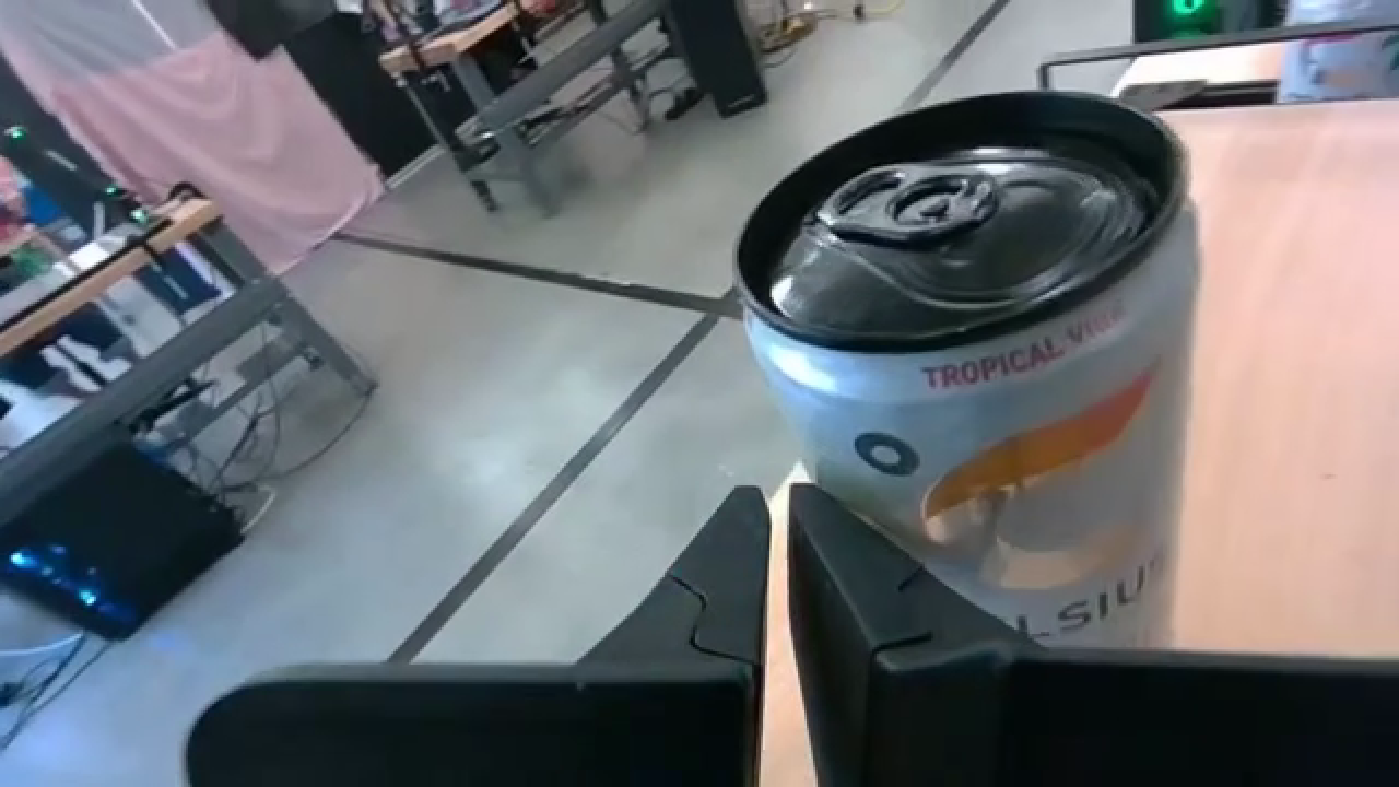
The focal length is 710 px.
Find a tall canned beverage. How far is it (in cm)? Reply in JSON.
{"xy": [969, 252], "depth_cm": 9.2}
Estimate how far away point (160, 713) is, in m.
1.879
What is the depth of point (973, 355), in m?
0.083
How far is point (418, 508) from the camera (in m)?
2.082
